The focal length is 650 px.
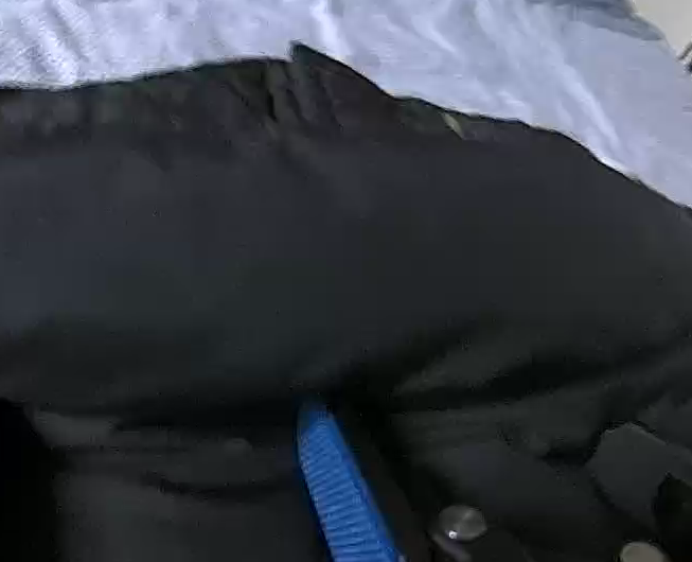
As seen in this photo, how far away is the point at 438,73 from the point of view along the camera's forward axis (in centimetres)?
45.5

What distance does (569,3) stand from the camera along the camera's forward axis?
28.58 inches

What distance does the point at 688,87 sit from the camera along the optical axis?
0.75 metres

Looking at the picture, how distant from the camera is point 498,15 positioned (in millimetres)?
577

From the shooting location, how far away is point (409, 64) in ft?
1.46

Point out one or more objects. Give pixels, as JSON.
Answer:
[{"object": "large black padded jacket", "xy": [53, 252]}]

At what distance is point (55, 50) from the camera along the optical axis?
30.5cm

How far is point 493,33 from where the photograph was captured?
545 millimetres

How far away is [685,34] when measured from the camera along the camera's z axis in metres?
1.43
